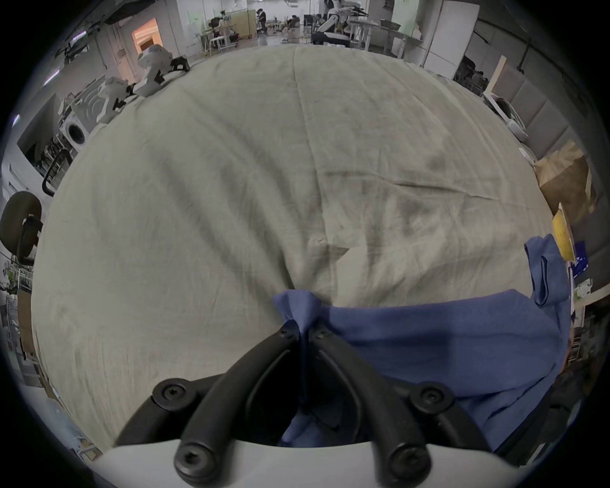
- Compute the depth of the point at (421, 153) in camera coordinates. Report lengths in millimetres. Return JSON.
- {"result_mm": 142}
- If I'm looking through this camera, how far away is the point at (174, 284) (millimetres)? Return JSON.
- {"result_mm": 93}
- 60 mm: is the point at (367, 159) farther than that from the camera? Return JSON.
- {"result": true}
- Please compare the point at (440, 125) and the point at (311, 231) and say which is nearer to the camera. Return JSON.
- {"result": "point at (311, 231)"}
